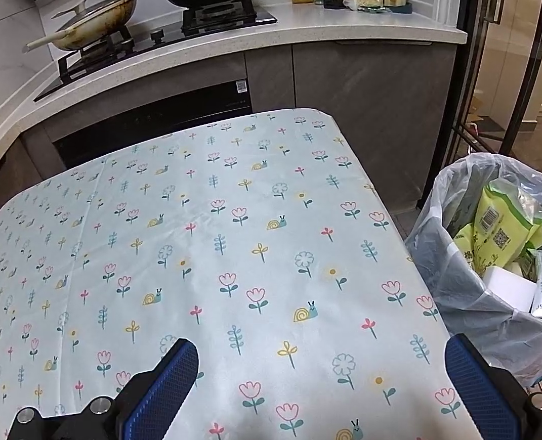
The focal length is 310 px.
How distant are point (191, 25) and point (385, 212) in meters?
0.85

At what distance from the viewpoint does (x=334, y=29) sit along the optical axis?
0.66 m

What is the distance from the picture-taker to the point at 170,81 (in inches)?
27.87

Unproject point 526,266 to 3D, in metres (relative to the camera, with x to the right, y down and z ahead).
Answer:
(0.353, 0.059, 0.324)

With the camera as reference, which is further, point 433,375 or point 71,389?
point 71,389

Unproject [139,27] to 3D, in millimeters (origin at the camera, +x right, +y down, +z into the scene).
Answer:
(-561, -785, 1010)

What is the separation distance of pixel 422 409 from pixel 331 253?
15.0cm

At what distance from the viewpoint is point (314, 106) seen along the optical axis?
2.727 ft

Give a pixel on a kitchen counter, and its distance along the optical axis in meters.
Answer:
(268, 31), 0.653 meters

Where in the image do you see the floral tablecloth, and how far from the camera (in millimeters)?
[216, 249], 289 millimeters

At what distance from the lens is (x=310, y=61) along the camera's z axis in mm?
733

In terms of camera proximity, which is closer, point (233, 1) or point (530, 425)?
point (530, 425)

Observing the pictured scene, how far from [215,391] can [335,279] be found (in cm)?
12.9

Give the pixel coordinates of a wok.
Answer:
(94,18)

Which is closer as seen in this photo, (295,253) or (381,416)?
(381,416)

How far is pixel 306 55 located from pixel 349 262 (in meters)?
0.65

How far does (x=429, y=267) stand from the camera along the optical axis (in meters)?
0.27

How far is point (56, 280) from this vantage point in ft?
0.97

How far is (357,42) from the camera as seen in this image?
2.299ft

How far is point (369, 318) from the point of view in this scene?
218mm
